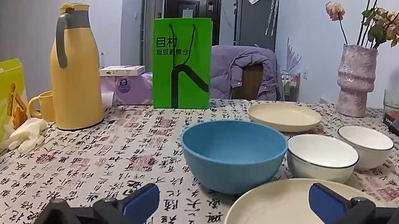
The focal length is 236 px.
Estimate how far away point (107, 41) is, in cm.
252.6
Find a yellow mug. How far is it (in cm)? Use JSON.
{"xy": [43, 105], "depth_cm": 52.4}
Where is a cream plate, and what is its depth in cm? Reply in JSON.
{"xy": [273, 217], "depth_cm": 26.6}
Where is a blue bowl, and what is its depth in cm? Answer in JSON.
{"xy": [232, 154], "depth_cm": 39.8}
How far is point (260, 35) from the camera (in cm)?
315.8
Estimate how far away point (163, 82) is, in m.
0.685
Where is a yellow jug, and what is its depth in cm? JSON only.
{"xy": [75, 69], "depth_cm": 45.7}
